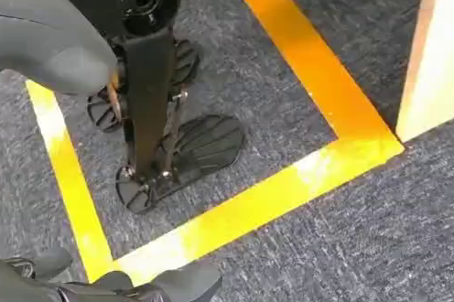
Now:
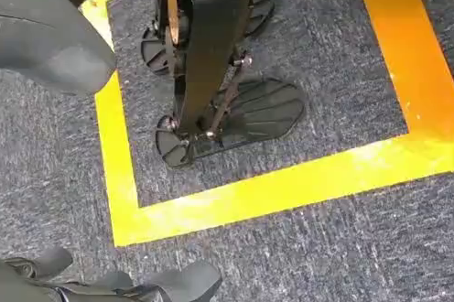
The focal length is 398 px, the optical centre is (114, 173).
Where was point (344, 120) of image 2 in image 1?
[282, 139]
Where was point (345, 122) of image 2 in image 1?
[283, 140]
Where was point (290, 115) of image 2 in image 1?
[234, 144]
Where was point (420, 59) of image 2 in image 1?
[329, 76]
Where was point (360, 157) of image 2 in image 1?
[303, 169]
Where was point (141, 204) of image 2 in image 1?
[115, 256]
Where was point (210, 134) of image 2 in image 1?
[165, 173]
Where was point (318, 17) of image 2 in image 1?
[237, 58]
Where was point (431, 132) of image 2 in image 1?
[356, 134]
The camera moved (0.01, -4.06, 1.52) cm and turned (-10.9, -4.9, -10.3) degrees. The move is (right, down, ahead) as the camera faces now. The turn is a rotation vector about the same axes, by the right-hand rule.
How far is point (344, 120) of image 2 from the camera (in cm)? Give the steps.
In image 1: (282, 139)
Lens distortion: small
With the camera's turn undone = (282, 139) rotated by (10.9, 4.9, 10.3) degrees = (340, 94)
Shift in y = 94 - 120 = -26 px
Pixels from centre = 94 - 173 = -79 px
Depth = (focal length * move down - pixels from centre * move ahead) / shift = (398 * (-4.06) - (-79) * 1.52) / (-26) = (-1615.88 - (-120.08)) / (-26) = -1495.8 / (-26) = 57.5 cm
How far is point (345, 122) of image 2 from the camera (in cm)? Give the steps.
In image 1: (283, 140)
Lens distortion: small
With the camera's turn undone = (283, 140) rotated by (10.9, 4.9, 10.3) degrees = (341, 96)
Shift in y = 96 - 122 = -26 px
Pixels from centre = 96 - 173 = -77 px
Depth = (focal length * move down - pixels from centre * move ahead) / shift = (398 * (-4.06) - (-77) * 1.52) / (-26) = (-1615.88 - (-117.04)) / (-26) = -1498.84 / (-26) = 57.6 cm
